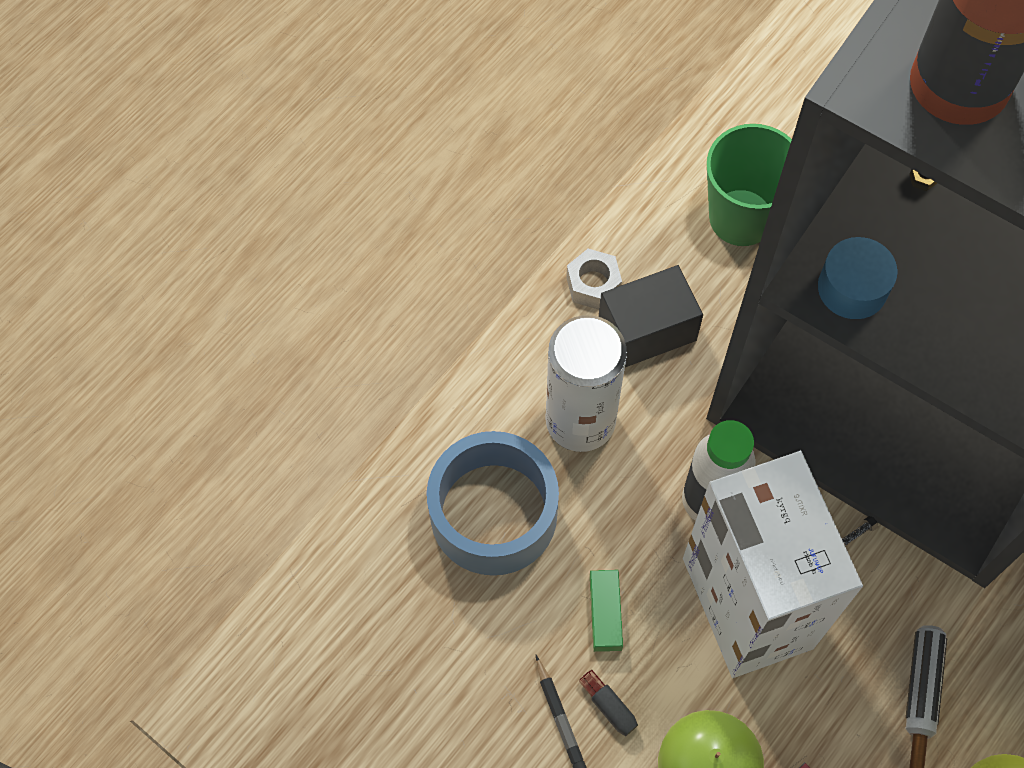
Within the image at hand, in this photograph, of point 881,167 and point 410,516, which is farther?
point 410,516

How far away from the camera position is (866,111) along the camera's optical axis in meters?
0.737

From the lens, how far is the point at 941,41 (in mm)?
695

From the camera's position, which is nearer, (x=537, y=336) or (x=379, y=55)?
(x=537, y=336)

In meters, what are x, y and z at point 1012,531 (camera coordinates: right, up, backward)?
(0.343, -0.101, -1.026)

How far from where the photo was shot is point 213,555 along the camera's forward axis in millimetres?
1942

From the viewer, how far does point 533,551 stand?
1068 mm

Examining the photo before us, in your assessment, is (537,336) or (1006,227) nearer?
(1006,227)

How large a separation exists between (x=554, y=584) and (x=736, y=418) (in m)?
0.186

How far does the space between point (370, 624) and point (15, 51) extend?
1498 millimetres

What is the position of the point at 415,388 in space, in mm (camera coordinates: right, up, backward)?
(-131, -6, -2032)

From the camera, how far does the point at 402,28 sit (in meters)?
2.262

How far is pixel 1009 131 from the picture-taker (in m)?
0.732

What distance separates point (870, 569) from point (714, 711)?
0.173 m

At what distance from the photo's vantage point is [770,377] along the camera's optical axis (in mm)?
1137

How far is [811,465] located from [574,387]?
0.213 m

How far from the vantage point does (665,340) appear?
3.720 ft

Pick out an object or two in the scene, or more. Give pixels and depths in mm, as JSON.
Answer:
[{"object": "block", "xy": [606, 610], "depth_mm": 1062}, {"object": "bottle", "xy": [717, 461], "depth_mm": 1003}]
